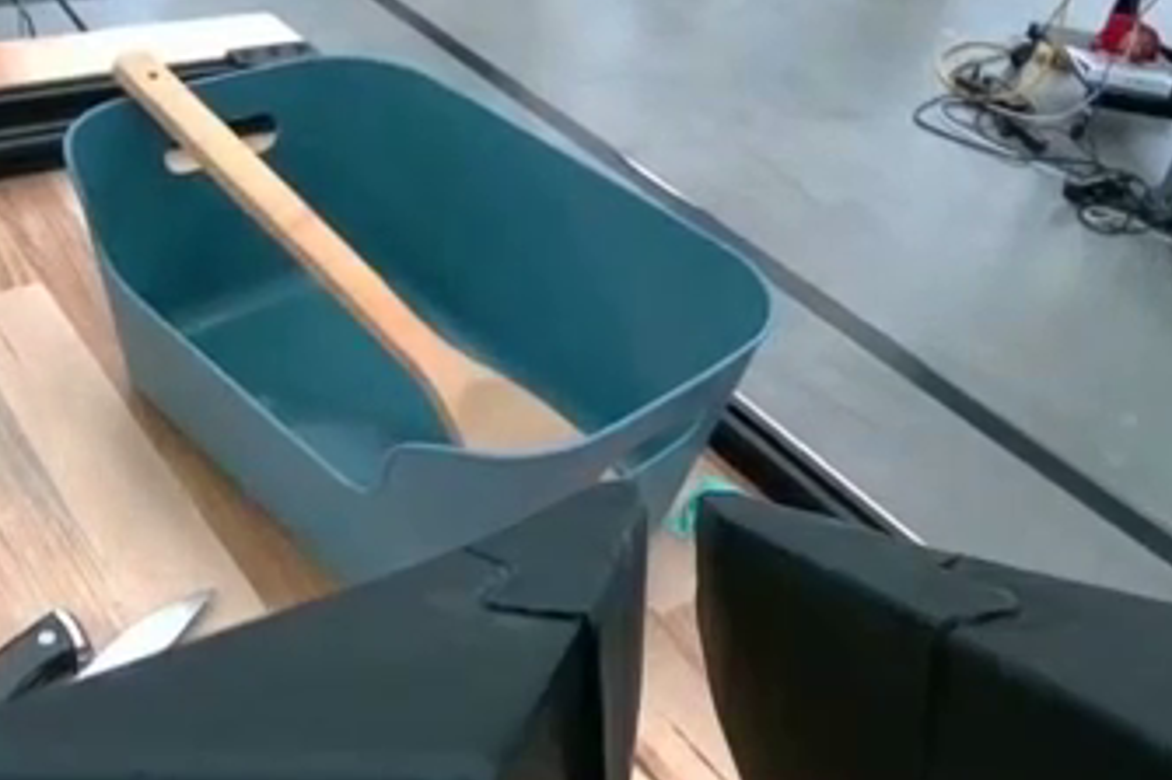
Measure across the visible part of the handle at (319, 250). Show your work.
Physical size ≈ 20.6 cm
Opposite edges: (131, 52), (456, 395)
Size in pixels = sqrt((456 - 131)^2 + (395 - 52)^2) = 473 px
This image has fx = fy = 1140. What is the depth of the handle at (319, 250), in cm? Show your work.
Depth = focal length * physical size / size in pixels = 1140 * 20.6 / 473 = 49.6 cm
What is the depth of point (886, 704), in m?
0.068
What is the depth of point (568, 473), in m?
0.367
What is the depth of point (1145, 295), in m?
2.638
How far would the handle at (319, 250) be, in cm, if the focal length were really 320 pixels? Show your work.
Depth = focal length * physical size / size in pixels = 320 * 20.6 / 473 = 13.9 cm
